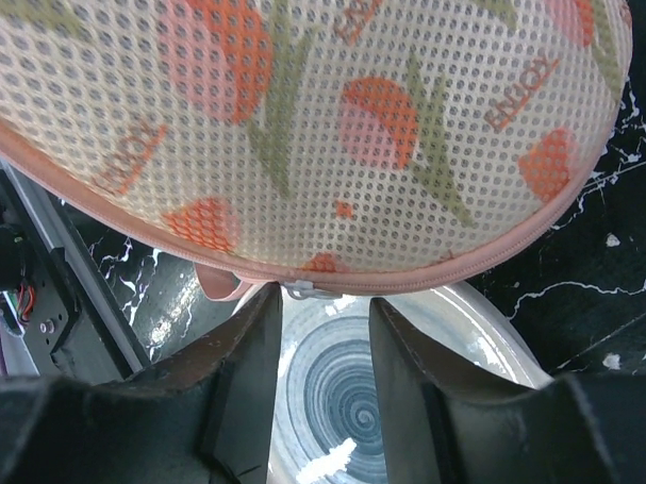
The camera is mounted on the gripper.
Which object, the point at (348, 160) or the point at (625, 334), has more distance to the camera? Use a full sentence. Between the point at (348, 160) and the point at (625, 334), the greater distance from the camera belongs to the point at (625, 334).
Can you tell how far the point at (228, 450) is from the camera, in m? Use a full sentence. Looking through the camera, the point at (228, 450) is about 0.070 meters away.
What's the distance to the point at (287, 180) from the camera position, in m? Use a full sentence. The camera's distance to the point at (287, 180) comes out to 0.110 meters.
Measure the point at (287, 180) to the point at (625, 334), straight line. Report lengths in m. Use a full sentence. The point at (287, 180) and the point at (625, 334) sit about 0.148 meters from each other.
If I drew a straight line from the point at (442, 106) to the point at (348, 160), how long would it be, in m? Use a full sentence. Measured point to point, the point at (442, 106) and the point at (348, 160) are 0.028 meters apart.
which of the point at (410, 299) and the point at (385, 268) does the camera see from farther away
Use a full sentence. Between the point at (410, 299) and the point at (385, 268), the greater distance from the camera belongs to the point at (410, 299).
